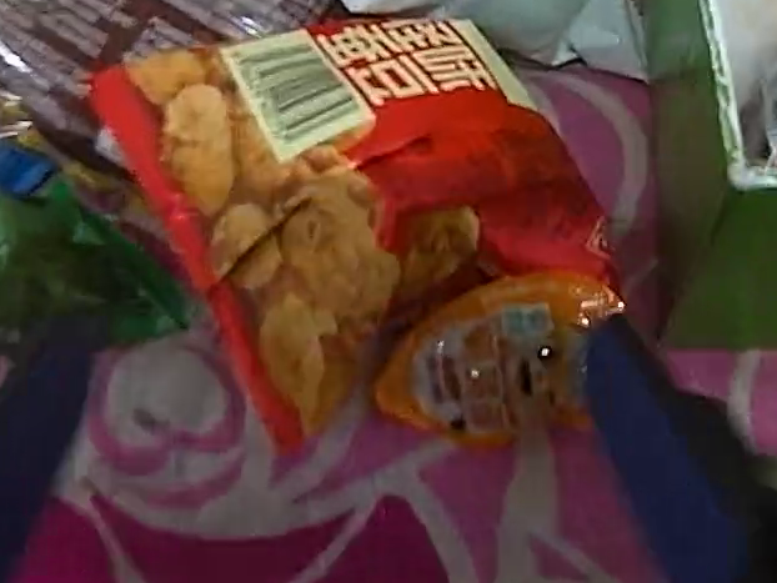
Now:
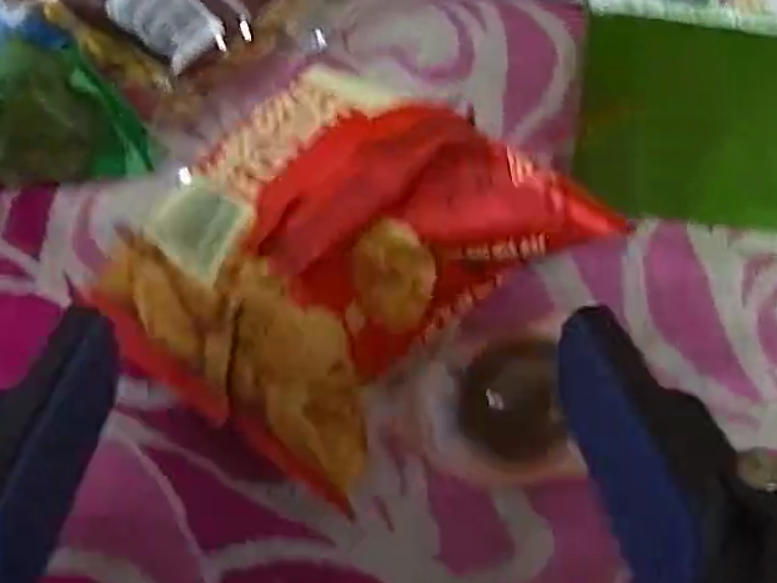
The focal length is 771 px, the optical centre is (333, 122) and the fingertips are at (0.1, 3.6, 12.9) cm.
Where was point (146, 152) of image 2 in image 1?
[176, 310]
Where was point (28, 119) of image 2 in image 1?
[22, 295]
